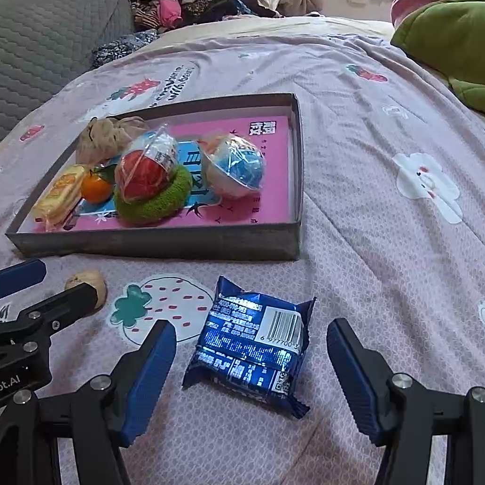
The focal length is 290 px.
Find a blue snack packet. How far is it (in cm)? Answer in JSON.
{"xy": [252, 343], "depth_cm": 14.1}
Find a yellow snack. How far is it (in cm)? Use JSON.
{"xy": [53, 207], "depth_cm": 24.3}
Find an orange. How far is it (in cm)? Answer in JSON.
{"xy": [95, 189], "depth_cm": 25.4}
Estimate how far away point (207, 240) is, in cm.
19.8
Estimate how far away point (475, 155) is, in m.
0.250
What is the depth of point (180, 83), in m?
0.463
